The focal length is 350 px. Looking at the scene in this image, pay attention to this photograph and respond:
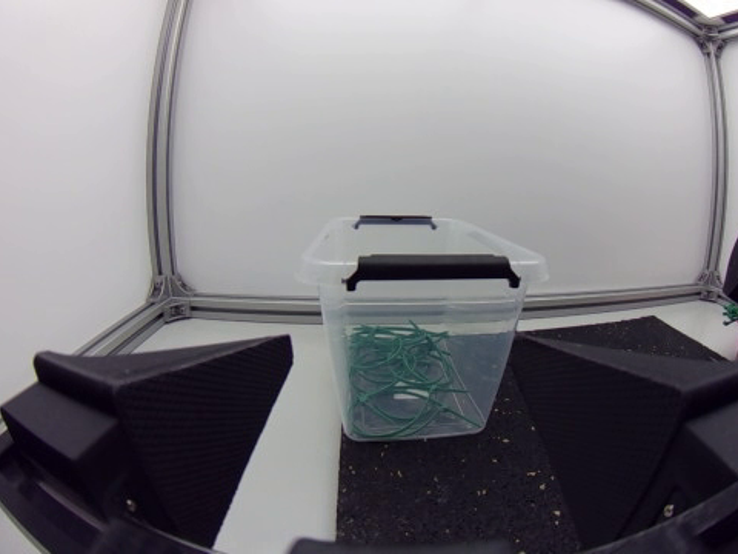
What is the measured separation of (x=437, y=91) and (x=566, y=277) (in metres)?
0.45

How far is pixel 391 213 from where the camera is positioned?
60.5 centimetres

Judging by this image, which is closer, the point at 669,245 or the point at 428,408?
the point at 428,408

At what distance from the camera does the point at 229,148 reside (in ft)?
1.87

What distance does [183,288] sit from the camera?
610mm

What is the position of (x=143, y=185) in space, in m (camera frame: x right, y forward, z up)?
(-0.427, 0.540, 0.160)

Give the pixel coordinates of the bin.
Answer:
(431, 248)

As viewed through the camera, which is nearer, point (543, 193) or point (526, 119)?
point (526, 119)

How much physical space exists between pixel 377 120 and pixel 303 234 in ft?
0.79

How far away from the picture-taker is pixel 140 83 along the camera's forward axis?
1.512 ft

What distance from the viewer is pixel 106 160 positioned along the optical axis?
420 millimetres

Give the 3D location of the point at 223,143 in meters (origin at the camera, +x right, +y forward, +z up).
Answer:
(-0.272, 0.568, 0.237)

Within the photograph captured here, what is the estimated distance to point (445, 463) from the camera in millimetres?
269

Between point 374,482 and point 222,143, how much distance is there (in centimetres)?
58.4

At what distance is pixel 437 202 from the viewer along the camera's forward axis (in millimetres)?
600

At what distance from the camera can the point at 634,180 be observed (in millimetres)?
585

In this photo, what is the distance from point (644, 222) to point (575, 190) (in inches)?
8.91

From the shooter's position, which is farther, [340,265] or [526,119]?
[526,119]
